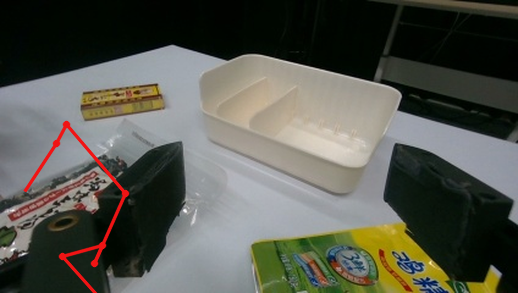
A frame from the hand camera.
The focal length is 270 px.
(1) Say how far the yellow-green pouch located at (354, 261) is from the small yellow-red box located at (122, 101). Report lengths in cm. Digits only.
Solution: 39.3
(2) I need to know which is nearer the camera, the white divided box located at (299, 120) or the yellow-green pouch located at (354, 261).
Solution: yellow-green pouch
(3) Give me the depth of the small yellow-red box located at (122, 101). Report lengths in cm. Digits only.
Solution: 41.9
